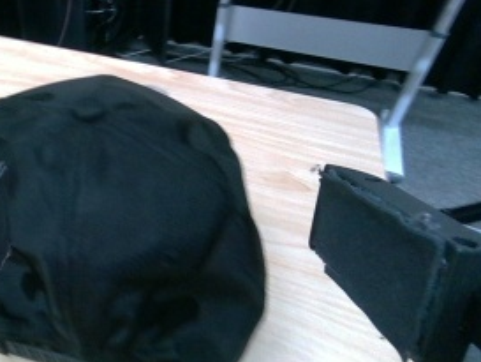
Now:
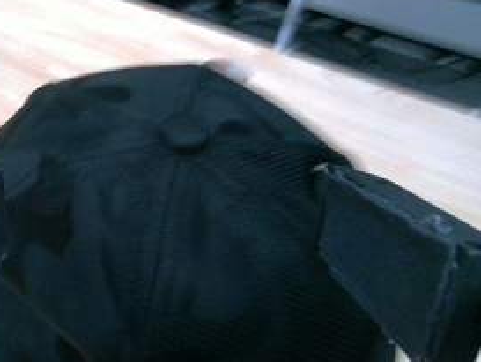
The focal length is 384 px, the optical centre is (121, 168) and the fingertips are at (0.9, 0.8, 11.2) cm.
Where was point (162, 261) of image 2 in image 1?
[80, 187]
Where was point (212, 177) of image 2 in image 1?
[110, 133]
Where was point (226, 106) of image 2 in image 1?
[121, 94]
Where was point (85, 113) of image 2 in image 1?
[22, 111]
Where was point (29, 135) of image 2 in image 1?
out of view
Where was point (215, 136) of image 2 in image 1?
[112, 110]
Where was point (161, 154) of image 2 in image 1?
[74, 124]
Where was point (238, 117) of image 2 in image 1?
[130, 99]
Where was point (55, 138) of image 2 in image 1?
[1, 128]
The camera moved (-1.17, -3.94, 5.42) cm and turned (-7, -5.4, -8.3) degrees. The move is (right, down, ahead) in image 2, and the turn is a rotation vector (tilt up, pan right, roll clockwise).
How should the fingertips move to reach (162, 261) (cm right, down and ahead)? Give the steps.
In image 1: (80, 187)
Lens distortion: small
With the camera's turn undone = (80, 187) rotated by (7, 5.4, 8.3) degrees = (117, 137)
Parallax in y = 137 - 261 = -124 px
Pixels from centre = 137 - 168 = -31 px
Depth = (focal length * move down - pixels from centre * move ahead) / parallax = (384 * (-3.94) - (-31) * 5.42) / (-124) = (-1512.96 - (-168.02)) / (-124) = -1344.94 / (-124) = 10.8 cm
Right of the camera = (x - centre x) * depth / focal length = (162 - 121) * 10.8 / 384 = 1.2 cm
Down from the camera = (y - centre y) * depth / focal length = (261 - 168) * 10.8 / 384 = 2.6 cm
Offset = (right, down, depth) - fingertips = (1.2, 2.6, 10.8) - (0.9, 0.8, 11.2) = (0.3, 1.8, -0.4) cm
Would the fingertips close on that exact spot? maybe
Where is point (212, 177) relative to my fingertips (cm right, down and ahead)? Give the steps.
In image 1: (110, 133)
Lens distortion: small
With the camera's turn undone = (110, 133) rotated by (7, 5.4, 8.3) degrees = (155, 86)
Parallax in y = 86 - 177 = -91 px
Pixels from centre = 86 - 168 = -82 px
Depth = (focal length * move down - pixels from centre * move ahead) / parallax = (384 * (-3.94) - (-82) * 5.42) / (-91) = (-1512.96 - (-444.44)) / (-91) = -1068.52 / (-91) = 11.7 cm
Right of the camera = (x - centre x) * depth / focal length = (212 - 121) * 11.7 / 384 = 2.8 cm
Down from the camera = (y - centre y) * depth / focal length = (177 - 168) * 11.7 / 384 = 0.3 cm
Offset = (right, down, depth) - fingertips = (2.8, 0.3, 11.7) - (0.9, 0.8, 11.2) = (1.9, -0.5, 0.5) cm
Would the fingertips close on that exact spot? maybe
